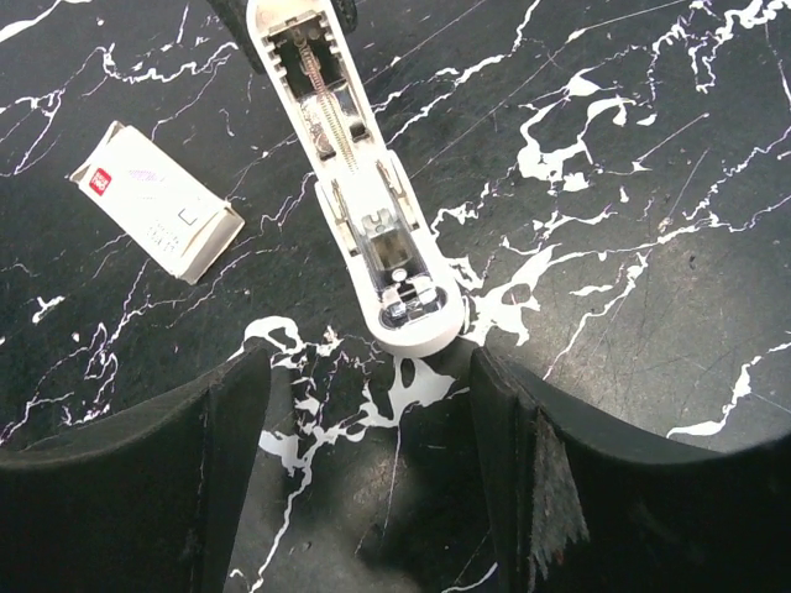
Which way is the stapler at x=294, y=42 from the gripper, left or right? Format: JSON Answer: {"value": "left"}
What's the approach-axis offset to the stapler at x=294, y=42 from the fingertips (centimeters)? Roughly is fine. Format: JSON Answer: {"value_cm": 5}
